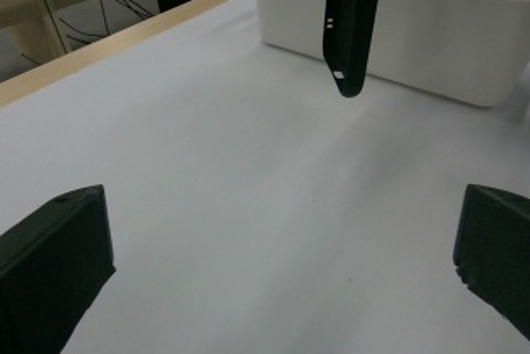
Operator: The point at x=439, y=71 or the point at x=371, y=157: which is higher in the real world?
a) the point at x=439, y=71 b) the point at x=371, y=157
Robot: a) the point at x=439, y=71
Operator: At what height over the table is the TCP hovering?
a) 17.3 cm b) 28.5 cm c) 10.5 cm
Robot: c) 10.5 cm
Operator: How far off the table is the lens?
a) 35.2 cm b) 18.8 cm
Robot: b) 18.8 cm
